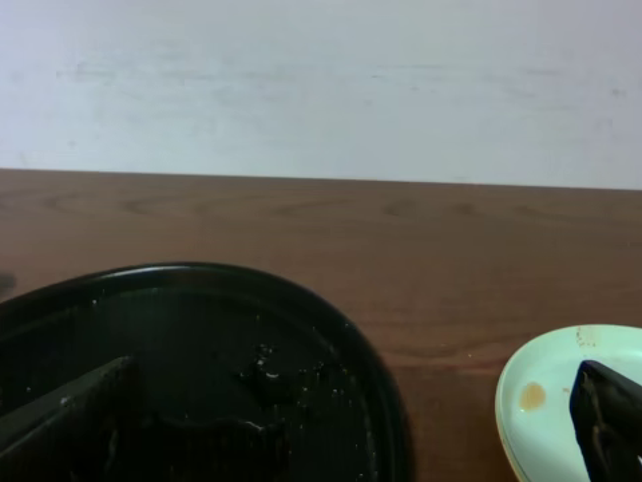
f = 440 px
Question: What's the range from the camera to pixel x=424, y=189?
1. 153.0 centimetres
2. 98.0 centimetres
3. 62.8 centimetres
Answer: 3

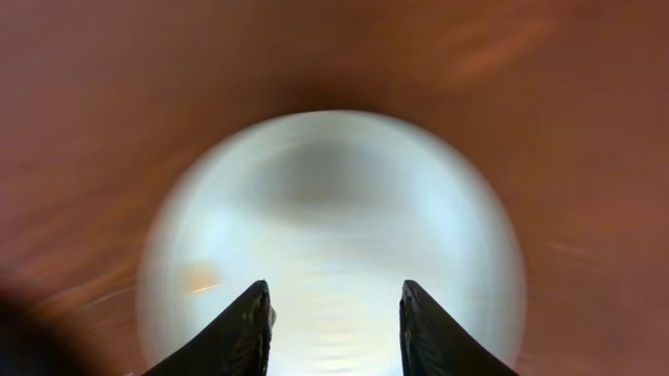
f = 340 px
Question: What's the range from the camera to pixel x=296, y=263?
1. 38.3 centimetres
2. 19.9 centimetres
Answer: 2

